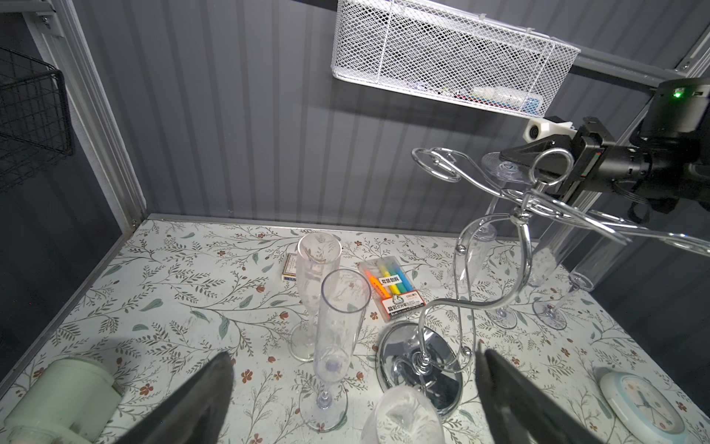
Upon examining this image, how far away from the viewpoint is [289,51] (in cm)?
45.6

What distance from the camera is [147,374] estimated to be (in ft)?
1.16

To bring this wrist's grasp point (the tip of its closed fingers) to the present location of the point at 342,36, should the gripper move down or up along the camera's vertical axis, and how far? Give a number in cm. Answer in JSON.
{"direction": "up", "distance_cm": 29.8}

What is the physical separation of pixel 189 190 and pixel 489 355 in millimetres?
686

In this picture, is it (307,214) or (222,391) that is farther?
(307,214)

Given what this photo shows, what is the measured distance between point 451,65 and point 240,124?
41.9 centimetres

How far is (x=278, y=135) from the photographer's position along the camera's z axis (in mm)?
545

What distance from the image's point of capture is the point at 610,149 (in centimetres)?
29.1

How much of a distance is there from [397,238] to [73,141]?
1.979ft

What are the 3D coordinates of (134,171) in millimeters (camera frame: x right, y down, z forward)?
(-491, -107, 552)

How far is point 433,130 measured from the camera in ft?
1.91

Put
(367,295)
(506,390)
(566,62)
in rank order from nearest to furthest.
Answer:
(506,390), (367,295), (566,62)

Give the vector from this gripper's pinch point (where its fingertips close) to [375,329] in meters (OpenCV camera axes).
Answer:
(0.039, 0.138, 0.376)

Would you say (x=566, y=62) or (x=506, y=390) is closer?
(x=506, y=390)

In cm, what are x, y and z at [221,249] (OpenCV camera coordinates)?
(-29.3, 5.6, 54.4)

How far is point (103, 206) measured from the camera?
20.47 inches

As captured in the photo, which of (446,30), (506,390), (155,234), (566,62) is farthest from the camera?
(155,234)

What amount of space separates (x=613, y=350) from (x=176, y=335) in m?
0.86

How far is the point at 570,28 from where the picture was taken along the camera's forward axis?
0.49 meters

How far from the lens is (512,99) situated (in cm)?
45.9

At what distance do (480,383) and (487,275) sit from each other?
2.058ft

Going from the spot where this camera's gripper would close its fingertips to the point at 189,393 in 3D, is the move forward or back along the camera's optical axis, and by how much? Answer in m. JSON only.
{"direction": "back", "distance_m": 0.022}

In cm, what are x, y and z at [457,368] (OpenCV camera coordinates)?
(17.5, 23.3, 42.4)

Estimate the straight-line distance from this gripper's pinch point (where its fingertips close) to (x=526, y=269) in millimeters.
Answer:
230

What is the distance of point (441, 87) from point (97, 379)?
594mm

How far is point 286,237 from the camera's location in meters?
0.61

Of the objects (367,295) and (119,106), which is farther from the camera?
(119,106)
